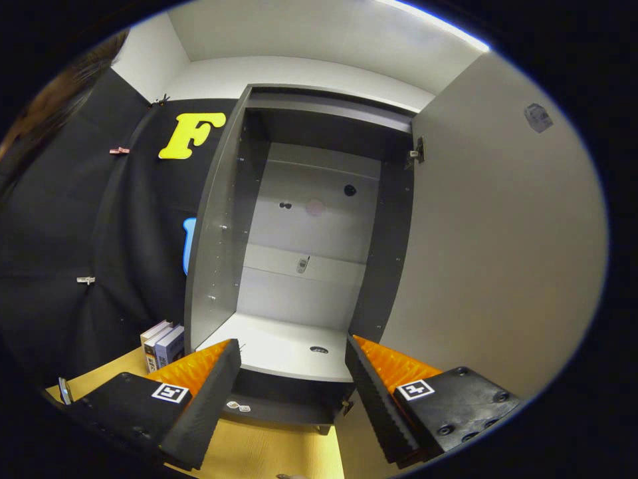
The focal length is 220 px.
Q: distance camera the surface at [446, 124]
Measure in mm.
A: about 258 mm
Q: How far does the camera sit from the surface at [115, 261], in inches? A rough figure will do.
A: about 25 in
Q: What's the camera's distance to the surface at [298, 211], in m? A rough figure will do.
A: about 0.65 m
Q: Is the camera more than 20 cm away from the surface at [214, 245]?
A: yes
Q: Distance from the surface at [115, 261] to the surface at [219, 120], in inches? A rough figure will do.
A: about 35 in
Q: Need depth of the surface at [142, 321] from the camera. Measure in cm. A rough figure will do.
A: about 68 cm
